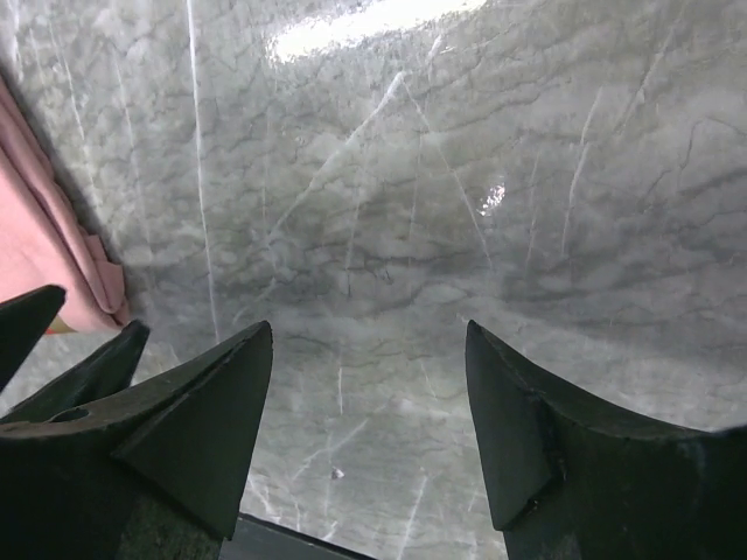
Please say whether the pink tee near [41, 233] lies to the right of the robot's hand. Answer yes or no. no
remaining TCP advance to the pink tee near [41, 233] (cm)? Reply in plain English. The forward offset of the pink tee near [41, 233] from the gripper's fingertips along the gripper's axis is 8.4 cm.
